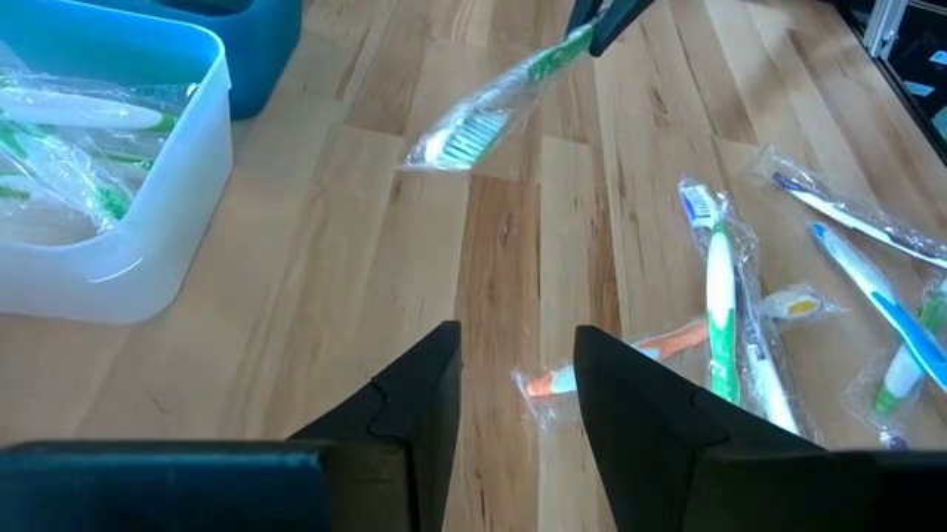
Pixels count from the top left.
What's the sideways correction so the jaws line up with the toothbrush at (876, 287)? 23.6 centimetres to the right, roughly.
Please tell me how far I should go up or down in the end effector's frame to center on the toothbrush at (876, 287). Go 5.4 centimetres down.
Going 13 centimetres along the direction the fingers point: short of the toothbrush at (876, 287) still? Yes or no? yes
